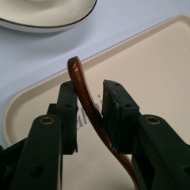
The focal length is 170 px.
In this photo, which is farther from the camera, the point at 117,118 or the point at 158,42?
the point at 158,42

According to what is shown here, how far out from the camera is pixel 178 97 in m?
0.258

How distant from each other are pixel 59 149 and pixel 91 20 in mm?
218

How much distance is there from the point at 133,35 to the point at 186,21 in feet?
0.467

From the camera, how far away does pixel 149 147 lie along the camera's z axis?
0.066 meters

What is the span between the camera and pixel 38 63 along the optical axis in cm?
18.0

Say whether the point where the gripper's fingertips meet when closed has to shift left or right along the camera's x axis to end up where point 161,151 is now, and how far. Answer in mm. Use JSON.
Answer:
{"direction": "right", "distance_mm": 24}

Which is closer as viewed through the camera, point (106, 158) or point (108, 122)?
point (108, 122)

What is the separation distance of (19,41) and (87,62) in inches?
3.06

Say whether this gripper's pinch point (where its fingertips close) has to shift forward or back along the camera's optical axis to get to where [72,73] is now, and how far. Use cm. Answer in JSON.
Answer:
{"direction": "back", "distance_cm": 2.3}

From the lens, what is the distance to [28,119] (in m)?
0.152

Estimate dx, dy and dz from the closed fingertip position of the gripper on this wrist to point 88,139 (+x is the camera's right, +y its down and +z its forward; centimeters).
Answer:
(-0.5, 3.7, 5.8)

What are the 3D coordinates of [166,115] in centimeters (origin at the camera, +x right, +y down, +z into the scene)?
(9.3, 2.6, 23.4)

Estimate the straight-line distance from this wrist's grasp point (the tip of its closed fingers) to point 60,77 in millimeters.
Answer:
75

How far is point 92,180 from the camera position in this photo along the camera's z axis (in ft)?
0.522

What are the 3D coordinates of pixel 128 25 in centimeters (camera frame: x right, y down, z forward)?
(5.1, -10.7, 27.2)

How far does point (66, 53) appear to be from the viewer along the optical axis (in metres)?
0.201

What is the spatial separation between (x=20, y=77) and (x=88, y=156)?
10.2 centimetres

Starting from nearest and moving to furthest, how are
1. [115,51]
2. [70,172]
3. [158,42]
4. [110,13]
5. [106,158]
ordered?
[70,172] < [106,158] < [115,51] < [110,13] < [158,42]

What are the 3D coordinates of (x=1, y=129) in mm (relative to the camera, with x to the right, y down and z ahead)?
(-81, 30, 141)

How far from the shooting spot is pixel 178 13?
1.171 feet

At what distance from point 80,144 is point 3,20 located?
5.28 inches

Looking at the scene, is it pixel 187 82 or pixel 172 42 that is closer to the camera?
pixel 187 82

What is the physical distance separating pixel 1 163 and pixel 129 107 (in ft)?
0.185

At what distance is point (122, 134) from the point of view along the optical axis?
83 millimetres

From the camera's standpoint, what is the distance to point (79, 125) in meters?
0.173

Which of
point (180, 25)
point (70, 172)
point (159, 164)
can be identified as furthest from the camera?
point (180, 25)
